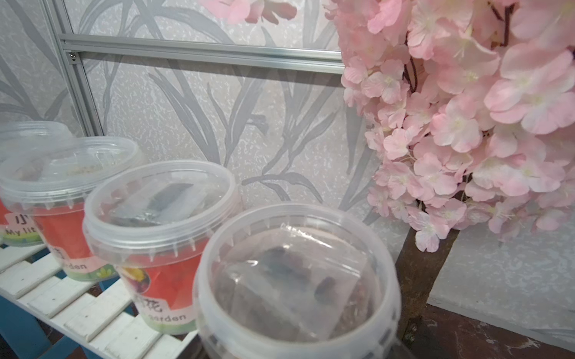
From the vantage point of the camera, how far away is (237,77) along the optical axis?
51.9cm

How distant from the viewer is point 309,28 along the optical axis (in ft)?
1.43

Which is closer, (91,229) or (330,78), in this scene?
(91,229)

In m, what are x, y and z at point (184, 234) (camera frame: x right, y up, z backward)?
(-0.042, -0.021, -0.105)

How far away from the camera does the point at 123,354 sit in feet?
0.41

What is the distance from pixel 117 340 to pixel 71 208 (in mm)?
67

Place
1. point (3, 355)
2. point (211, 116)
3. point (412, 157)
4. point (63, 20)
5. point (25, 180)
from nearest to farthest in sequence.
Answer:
point (25, 180) → point (412, 157) → point (3, 355) → point (211, 116) → point (63, 20)

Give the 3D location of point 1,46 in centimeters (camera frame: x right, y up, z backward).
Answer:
(-58.4, 25.2, -55.3)

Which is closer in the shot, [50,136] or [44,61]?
[50,136]

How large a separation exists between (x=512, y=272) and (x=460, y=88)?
0.43 metres

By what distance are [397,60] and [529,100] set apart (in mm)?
109

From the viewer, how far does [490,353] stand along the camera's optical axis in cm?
40.3

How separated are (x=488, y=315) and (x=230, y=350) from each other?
61.7cm

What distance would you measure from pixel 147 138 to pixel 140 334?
2.067ft

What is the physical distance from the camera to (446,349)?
404 millimetres

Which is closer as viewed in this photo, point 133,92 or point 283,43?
point 283,43

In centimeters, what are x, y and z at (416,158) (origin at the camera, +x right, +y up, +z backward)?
(12.8, 1.9, -25.6)

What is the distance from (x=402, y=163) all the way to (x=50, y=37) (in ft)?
2.64

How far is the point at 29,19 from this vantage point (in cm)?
58.4

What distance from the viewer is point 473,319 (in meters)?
0.46

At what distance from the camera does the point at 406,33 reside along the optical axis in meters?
0.20

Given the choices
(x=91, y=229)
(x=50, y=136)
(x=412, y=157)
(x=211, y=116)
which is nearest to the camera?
(x=91, y=229)

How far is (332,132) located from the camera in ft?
1.59
